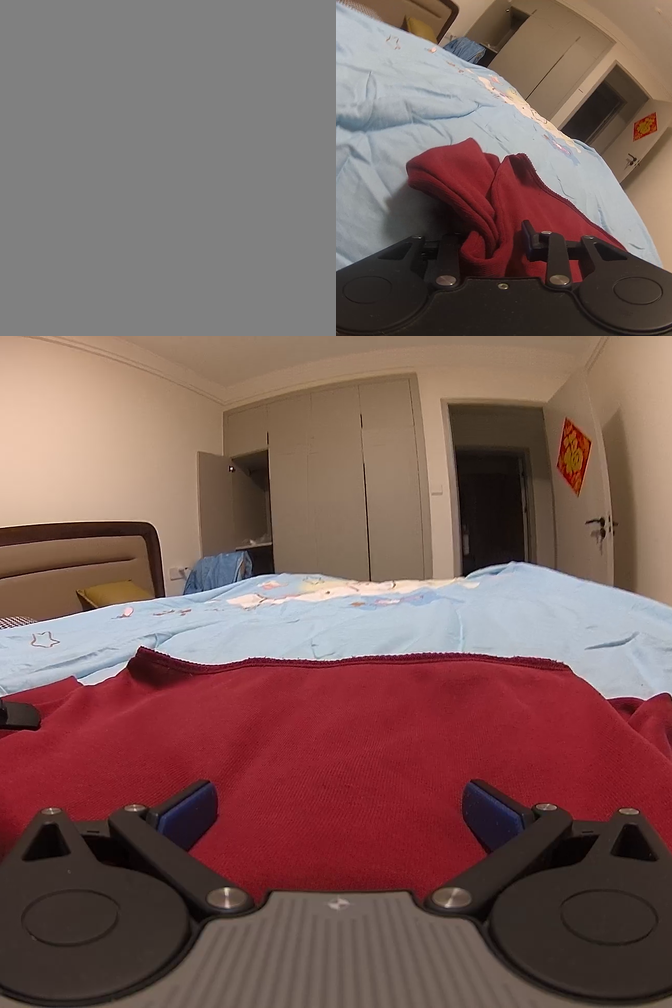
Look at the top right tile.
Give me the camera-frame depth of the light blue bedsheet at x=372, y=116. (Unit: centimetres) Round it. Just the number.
15
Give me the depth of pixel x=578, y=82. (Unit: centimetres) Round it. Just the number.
257
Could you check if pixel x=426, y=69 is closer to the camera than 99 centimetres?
Yep
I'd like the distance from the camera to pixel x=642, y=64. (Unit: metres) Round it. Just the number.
2.19
